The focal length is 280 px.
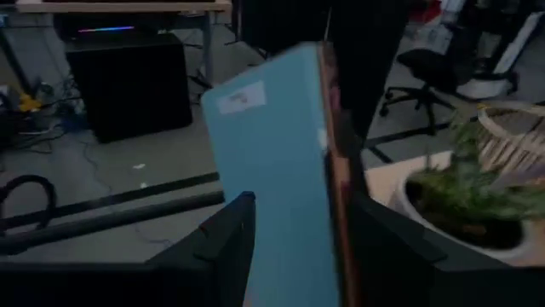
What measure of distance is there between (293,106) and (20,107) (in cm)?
218.6

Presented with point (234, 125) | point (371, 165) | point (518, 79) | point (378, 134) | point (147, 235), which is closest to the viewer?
point (234, 125)

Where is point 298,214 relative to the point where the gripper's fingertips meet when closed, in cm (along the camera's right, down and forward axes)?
(0.2, 1.0, 2.7)

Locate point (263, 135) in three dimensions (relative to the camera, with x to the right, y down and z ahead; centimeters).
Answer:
(-0.6, -1.1, 14.5)

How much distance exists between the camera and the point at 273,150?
14.1 cm

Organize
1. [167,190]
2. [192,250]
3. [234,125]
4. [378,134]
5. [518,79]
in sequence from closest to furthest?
[192,250]
[234,125]
[167,190]
[378,134]
[518,79]

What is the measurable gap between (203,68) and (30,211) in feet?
5.78

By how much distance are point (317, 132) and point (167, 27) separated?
2.09 metres

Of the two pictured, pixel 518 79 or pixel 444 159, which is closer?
pixel 444 159

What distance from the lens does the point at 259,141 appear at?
14.8cm

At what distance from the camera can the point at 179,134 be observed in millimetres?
1878

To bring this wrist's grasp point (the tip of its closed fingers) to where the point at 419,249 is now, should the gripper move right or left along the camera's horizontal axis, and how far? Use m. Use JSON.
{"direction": "right", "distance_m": 0.023}

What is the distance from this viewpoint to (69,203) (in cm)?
133.1

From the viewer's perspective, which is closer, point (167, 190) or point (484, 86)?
point (167, 190)

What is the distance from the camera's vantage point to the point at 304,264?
14.0 centimetres

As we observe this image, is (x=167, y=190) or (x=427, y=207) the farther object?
(x=167, y=190)

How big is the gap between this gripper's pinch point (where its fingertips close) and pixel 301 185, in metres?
0.02

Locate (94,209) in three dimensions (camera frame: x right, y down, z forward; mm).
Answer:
(-869, 255, 1316)

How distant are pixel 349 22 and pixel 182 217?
5.268 feet

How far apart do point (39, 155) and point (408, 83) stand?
2.99 meters

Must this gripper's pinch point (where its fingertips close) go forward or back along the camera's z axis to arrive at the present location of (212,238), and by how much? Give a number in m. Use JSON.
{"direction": "back", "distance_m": 0.042}

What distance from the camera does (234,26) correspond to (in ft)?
11.13

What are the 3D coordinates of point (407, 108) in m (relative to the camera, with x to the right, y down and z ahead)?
(1.211, -0.433, 2.498)

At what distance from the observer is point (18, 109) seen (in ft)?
5.37

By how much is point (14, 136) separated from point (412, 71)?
9.181 feet

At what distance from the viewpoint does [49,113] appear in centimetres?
181.8

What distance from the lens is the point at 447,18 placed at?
2.59 metres
